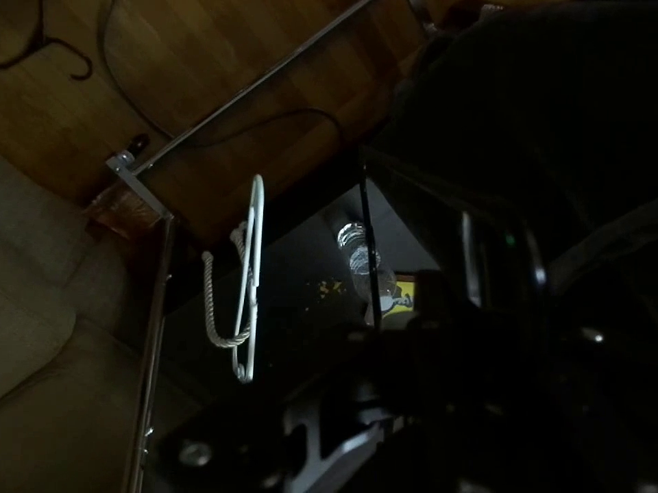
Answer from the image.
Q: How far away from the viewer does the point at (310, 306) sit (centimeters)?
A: 96.6 centimeters
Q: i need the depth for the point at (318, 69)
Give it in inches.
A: 49.1 inches
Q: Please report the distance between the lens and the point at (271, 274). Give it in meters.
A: 0.915 meters
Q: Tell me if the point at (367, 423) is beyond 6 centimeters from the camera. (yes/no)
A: yes
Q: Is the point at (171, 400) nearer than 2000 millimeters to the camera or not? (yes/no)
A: yes
